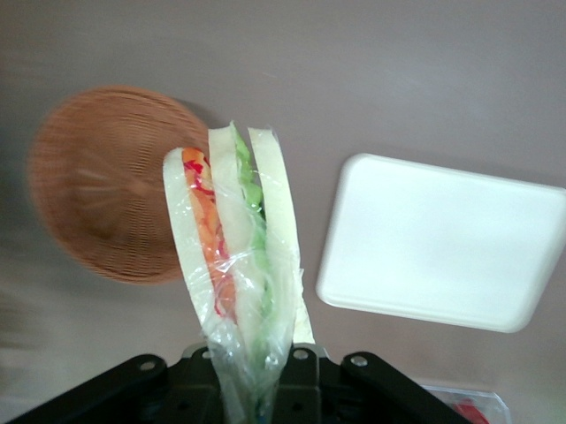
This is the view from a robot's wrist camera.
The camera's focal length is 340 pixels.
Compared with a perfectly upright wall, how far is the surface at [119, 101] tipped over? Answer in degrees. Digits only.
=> 45
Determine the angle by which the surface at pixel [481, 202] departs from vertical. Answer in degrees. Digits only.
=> 90
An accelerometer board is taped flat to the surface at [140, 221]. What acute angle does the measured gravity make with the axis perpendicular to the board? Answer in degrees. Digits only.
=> 3
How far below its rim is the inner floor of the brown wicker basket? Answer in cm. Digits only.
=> 4.2
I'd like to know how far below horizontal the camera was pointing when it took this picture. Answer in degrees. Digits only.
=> 73
